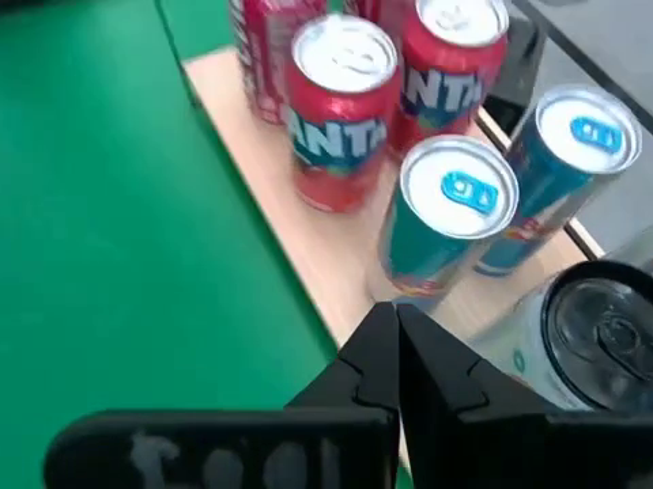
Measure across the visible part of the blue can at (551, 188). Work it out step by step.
Actual size ≈ 4.9 cm
Opposite edges: (512, 146), (574, 214)
Size in the image = √((574 - 512)² + (214 - 146)²) = 92 px
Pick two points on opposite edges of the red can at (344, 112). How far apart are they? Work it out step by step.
Actual size ≈ 6.1 cm
Opposite edges: (286, 111), (392, 114)
Size in the image = √((392 - 286)² + (114 - 111)²) = 106 px
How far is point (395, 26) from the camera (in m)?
0.263
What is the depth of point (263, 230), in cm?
36.8
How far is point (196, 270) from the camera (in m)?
0.348
